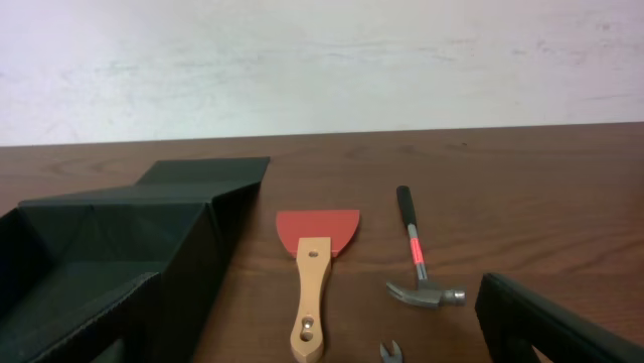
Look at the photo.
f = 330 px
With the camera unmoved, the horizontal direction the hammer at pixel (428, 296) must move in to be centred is left.
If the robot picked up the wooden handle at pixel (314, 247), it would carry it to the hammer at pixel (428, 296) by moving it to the right in the frame.
